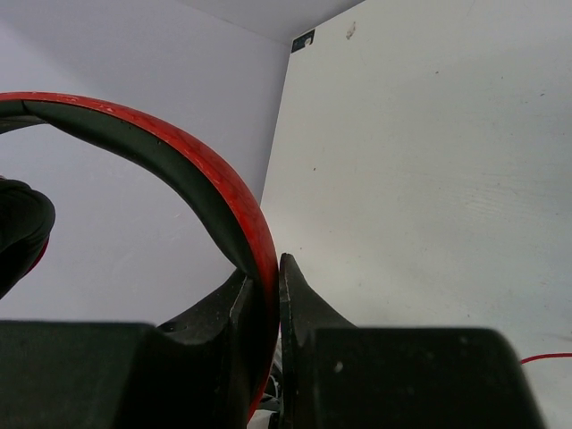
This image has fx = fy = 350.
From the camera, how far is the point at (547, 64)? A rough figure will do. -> 36 centimeters
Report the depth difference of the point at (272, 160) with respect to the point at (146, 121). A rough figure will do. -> 82 centimeters
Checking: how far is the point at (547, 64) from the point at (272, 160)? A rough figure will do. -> 65 centimeters
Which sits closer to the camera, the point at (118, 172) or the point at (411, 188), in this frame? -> the point at (411, 188)
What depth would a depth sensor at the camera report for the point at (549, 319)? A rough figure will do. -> 33 centimeters
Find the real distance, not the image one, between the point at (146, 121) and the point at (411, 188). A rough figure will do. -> 45 centimeters
